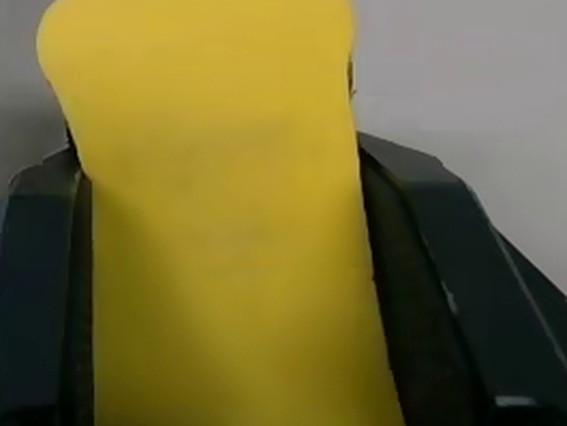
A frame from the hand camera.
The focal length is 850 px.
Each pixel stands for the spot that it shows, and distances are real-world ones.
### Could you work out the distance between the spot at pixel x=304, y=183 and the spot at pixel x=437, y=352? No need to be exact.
approx. 2 centimetres

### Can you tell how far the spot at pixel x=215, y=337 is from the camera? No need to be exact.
approx. 8 centimetres

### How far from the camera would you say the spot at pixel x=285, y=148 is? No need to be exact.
approx. 9 centimetres

